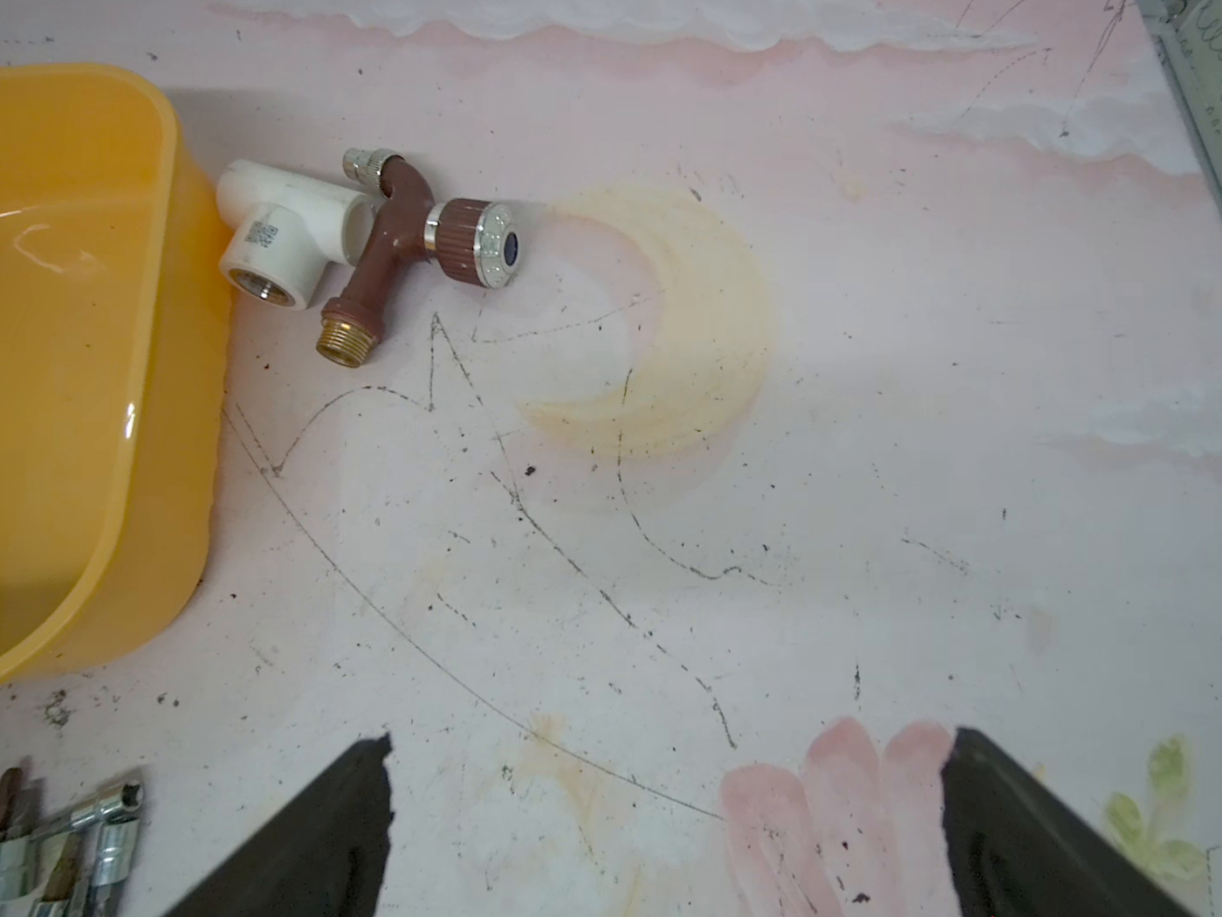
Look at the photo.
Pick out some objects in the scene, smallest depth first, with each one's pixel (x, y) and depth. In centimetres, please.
1. brown faucet: [475, 242]; 27.0 cm
2. white pipe fitting: [288, 226]; 27.1 cm

